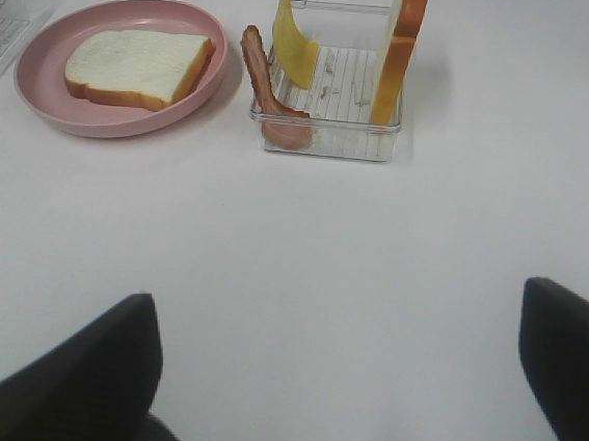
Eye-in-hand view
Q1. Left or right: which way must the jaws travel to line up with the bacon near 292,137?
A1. left

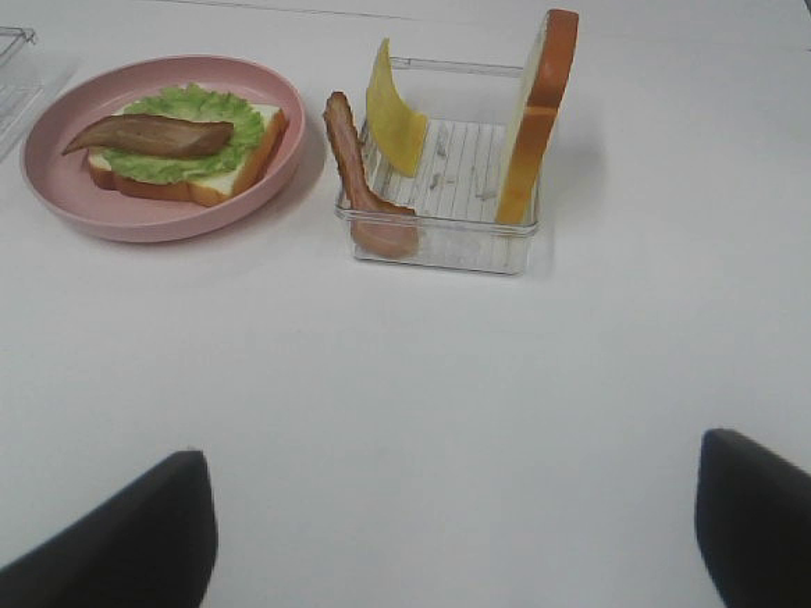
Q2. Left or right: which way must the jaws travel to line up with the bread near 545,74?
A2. right

